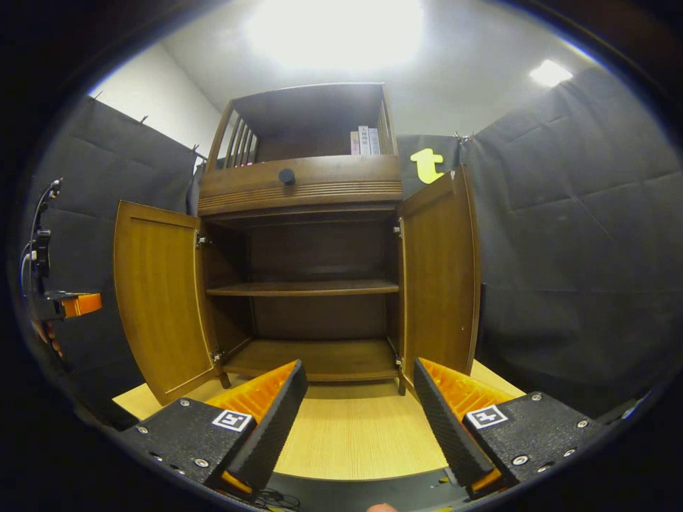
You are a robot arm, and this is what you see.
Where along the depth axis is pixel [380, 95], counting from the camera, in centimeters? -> 65.1 cm
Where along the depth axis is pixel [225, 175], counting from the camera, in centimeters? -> 54.9 cm
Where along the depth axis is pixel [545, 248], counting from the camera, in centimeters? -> 60.6 cm
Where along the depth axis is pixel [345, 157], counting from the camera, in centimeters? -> 55.5 cm
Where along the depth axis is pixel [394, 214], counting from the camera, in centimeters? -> 59.3 cm
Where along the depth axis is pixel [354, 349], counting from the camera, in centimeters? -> 77.8 cm
